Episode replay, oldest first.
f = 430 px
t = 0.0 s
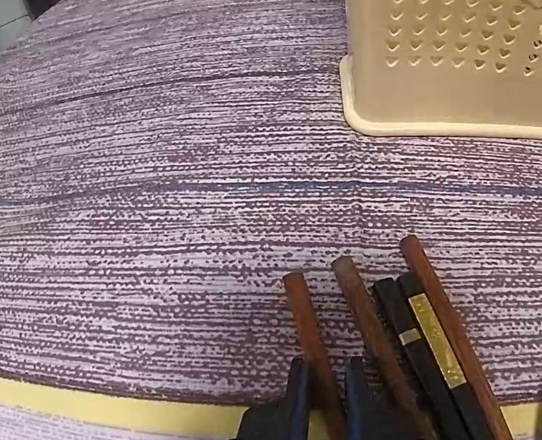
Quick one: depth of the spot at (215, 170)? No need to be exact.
18 centimeters
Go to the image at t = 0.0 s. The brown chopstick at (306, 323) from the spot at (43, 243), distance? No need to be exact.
12 centimeters
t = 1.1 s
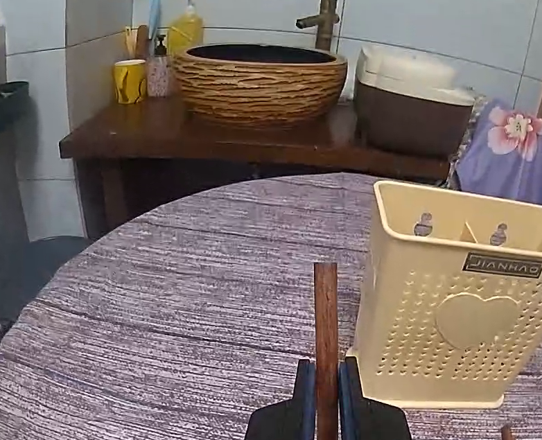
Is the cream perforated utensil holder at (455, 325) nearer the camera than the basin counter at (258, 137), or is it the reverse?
The cream perforated utensil holder
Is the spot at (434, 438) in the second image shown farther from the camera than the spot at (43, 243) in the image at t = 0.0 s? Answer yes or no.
Yes
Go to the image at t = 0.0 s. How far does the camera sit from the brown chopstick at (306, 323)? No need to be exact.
13 centimeters
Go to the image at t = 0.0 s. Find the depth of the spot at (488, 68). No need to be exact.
14 centimeters
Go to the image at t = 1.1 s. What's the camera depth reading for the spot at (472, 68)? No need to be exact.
113 centimeters
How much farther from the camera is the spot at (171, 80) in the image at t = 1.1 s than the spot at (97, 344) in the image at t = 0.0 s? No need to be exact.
89 centimeters
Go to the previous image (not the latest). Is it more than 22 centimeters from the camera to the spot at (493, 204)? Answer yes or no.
No
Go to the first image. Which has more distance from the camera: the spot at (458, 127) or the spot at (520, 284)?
The spot at (458, 127)
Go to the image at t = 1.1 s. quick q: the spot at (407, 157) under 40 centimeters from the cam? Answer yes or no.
No
